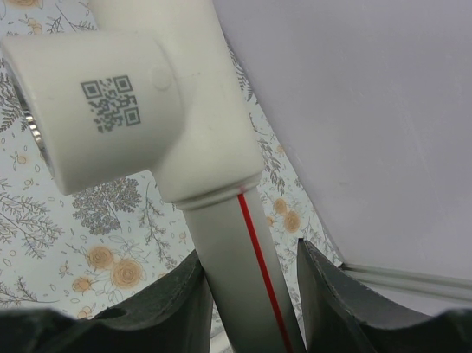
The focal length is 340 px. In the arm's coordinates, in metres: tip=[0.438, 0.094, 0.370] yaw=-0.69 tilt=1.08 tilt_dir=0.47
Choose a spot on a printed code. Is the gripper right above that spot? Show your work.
Printed code: pixel (112, 99)
Where the gripper would land: (89, 236)
Gap right in the picture ≈ -0.071 m (as if seen from straight overhead; perspective puts the point's pixel right of the landing spot)
Gap up in the picture ≈ 0.037 m
Picture right, in the arm's axes = (cos(yaw), sin(yaw)) = (cos(-0.69), sin(-0.69)) = (0.771, -0.637)
Picture up, in the arm's axes = (-sin(yaw), cos(yaw)) = (0.637, 0.771)
Move = gap right × picture right + gap up × picture up = -0.071 × (0.771, -0.637) + 0.037 × (0.637, 0.771) = (-0.031, 0.074) m
Goal = tip + move = (0.438, 0.094) + (-0.031, 0.074) = (0.407, 0.168) m
Distance to move = √((-0.031)² + 0.074²) = 0.080 m
Lined up (within 0.02 m)? 0.080 ≥ 0.02, so no
